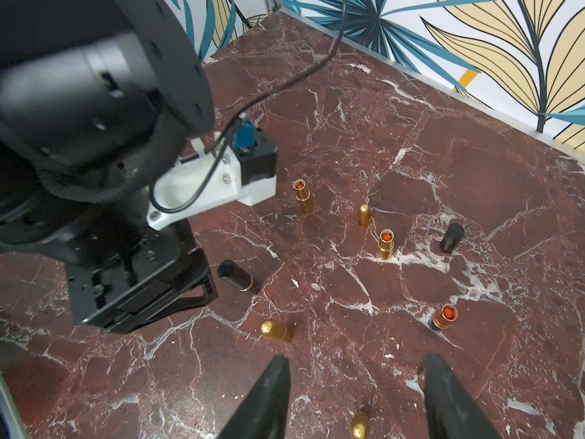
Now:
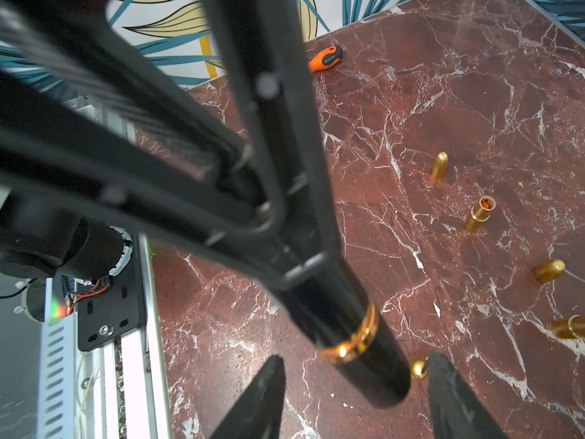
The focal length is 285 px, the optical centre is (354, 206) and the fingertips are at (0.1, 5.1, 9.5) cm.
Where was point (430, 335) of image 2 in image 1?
[294, 304]
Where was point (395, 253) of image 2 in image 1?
[252, 254]
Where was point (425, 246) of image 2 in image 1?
[275, 238]
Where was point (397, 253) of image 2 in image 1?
[254, 254]
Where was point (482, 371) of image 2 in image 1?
[338, 311]
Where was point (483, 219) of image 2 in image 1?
[306, 198]
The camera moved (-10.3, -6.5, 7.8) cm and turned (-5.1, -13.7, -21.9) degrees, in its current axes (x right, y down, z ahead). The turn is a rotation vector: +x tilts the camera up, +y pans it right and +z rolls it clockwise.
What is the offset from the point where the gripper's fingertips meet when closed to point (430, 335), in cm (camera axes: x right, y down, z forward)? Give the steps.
In image 1: (294, 304)
Lens distortion: small
With the camera's turn undone = (294, 304) rotated by (5.1, 13.7, 21.9) degrees = (336, 259)
Shift in x = 336 - 430 = -94 px
Pixels from centre = 336 - 354 = -18 px
Depth = (focal length * move right - pixels from centre * move ahead) / shift = (285 * (-10.3) - (-18) * 7.8) / (-94) = (-2935.5 - (-140.4)) / (-94) = -2795.1 / (-94) = 29.7 cm
Right of the camera: about 8.0 cm
Down from the camera: about 12.6 cm
Offset = (right, down, depth) - fingertips = (8.0, 12.6, 29.7) - (0.1, 5.1, 9.5) = (7.9, 7.5, 20.2) cm
If I closed now, would that point be between the fingertips? no
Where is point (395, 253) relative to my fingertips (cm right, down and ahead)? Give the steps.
In image 1: (252, 254)
Lens distortion: small
With the camera's turn undone = (252, 254) rotated by (5.1, 13.7, 21.9) degrees = (318, 200)
Shift in x = 318 - 395 = -77 px
Pixels from centre = 318 - 354 = -36 px
Depth = (focal length * move right - pixels from centre * move ahead) / shift = (285 * (-10.3) - (-36) * 7.8) / (-77) = (-2935.5 - (-280.8)) / (-77) = -2654.7 / (-77) = 34.5 cm
Right of the camera: about 5.0 cm
Down from the camera: about 5.3 cm
Offset = (right, down, depth) - fingertips = (5.0, 5.3, 34.5) - (0.1, 5.1, 9.5) = (4.9, 0.2, 25.0) cm
If I closed now, would that point be between the fingertips? no
